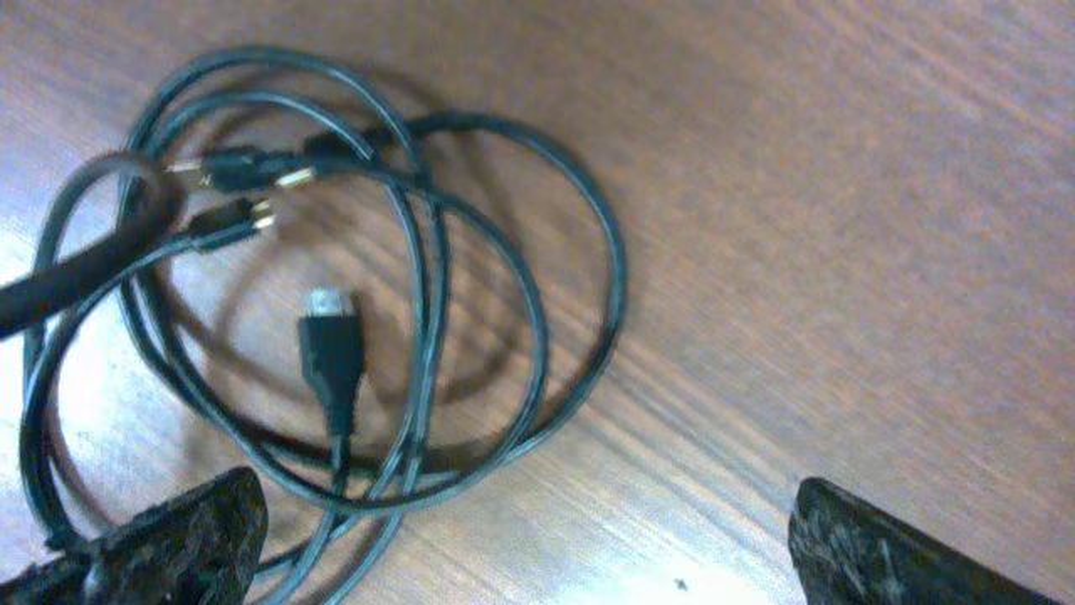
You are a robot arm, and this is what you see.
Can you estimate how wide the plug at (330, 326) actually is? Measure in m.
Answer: It measures about 0.020m.
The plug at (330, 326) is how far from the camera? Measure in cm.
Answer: Approximately 19.0cm.
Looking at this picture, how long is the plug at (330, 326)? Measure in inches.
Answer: Best guess, 2.1in.
